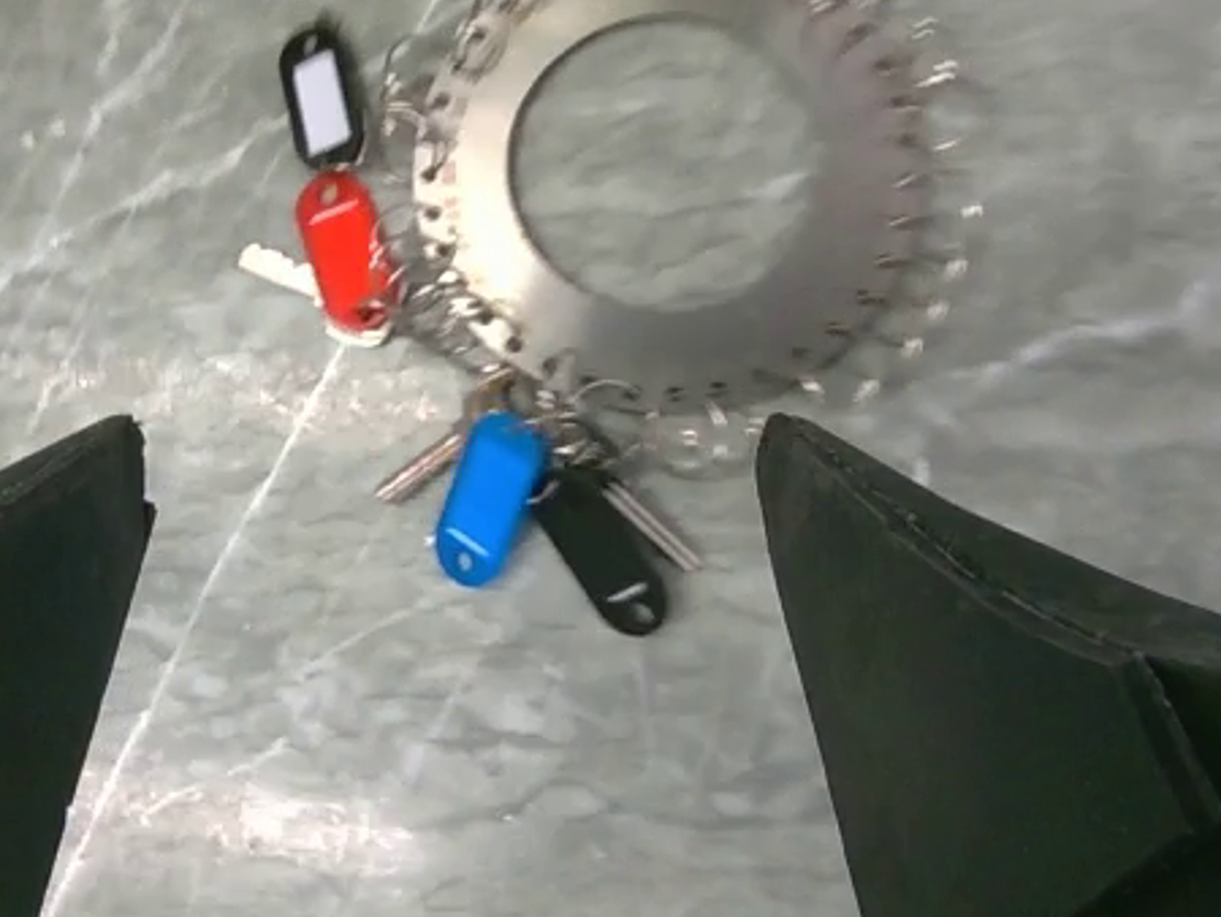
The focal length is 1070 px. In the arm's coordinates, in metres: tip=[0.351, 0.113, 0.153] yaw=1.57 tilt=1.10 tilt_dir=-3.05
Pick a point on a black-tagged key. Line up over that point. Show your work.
Black-tagged key: at (603, 546)
Going straight down, the gripper lands at: (567, 489)
Error right in the picture ≈ 0.009 m
Error up in the picture ≈ -0.015 m
Picture right, in the arm's axes = (cos(yaw), sin(yaw)) = (cos(1.57), sin(1.57)) = (0.001, 1.000)
Picture up, in the arm's axes = (-sin(yaw), cos(yaw)) = (-1.000, 0.001)
Move = error right × picture right + error up × picture up = 0.009 × (0.001, 1.000) + (-0.015) × (-1.000, 0.001) = (0.015, 0.009) m
Target = tip + move = (0.351, 0.113) + (0.015, 0.009) = (0.366, 0.122) m
Distance to move = √(0.015² + 0.009²) = 0.017 m
Already lined up (within 0.02 m)? 0.017 < 0.02, so yes
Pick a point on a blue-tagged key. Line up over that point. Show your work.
Blue-tagged key: at (506, 457)
Going straight down, the gripper lands at: (567, 489)
Error right in the picture ≈ -0.015 m
Error up in the picture ≈ 0.008 m
Picture right, in the arm's axes = (cos(yaw), sin(yaw)) = (cos(1.57), sin(1.57)) = (0.001, 1.000)
Picture up, in the arm's axes = (-sin(yaw), cos(yaw)) = (-1.000, 0.001)
Move = error right × picture right + error up × picture up = -0.015 × (0.001, 1.000) + 0.008 × (-1.000, 0.001) = (-0.008, -0.015) m
Target = tip + move = (0.351, 0.113) + (-0.008, -0.015) = (0.343, 0.098) m
Distance to move = √((-0.008)² + (-0.015)²) = 0.017 m
Already lined up (within 0.02 m)? 0.017 < 0.02, so yes
